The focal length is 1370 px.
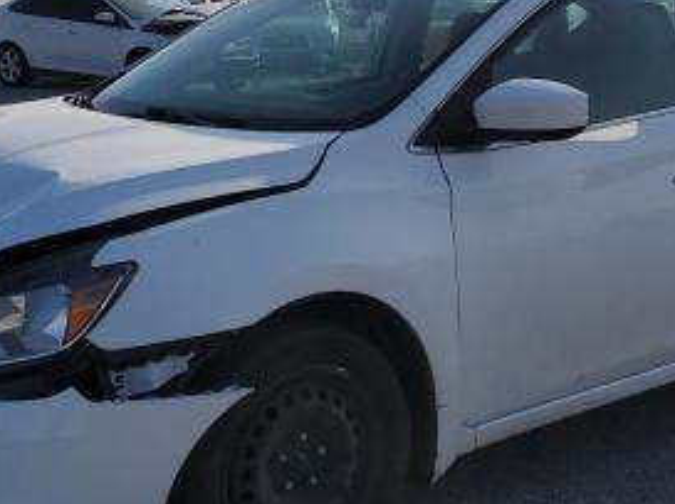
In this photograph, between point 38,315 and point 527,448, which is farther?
point 527,448

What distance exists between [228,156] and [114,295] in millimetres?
552

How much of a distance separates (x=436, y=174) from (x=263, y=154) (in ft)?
1.54

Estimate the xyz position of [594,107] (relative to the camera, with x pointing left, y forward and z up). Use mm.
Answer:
(-756, 4015, 425)

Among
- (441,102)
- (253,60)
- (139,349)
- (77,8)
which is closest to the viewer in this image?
(139,349)

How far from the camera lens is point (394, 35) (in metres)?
4.11

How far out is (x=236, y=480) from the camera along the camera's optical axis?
3.31m

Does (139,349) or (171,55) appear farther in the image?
(171,55)

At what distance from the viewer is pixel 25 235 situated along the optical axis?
10.3 feet

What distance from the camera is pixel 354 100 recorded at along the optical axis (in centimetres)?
381

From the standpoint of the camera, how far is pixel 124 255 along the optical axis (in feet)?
10.2

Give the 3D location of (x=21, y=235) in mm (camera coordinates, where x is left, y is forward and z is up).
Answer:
(717, 3130, 37)

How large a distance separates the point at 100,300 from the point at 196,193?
1.22 feet

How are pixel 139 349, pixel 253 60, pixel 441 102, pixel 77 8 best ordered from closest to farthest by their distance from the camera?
pixel 139 349, pixel 441 102, pixel 253 60, pixel 77 8

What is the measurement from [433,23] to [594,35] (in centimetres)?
50

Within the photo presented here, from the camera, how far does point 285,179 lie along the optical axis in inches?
133

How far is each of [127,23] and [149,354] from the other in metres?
18.2

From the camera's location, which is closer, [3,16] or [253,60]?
[253,60]

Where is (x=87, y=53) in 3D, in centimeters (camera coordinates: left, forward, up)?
(378, 2090, 302)

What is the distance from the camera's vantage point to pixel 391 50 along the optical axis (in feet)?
13.2

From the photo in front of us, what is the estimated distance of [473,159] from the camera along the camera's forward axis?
367 cm

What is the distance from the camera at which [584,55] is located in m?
4.08

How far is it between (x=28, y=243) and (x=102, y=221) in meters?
0.17
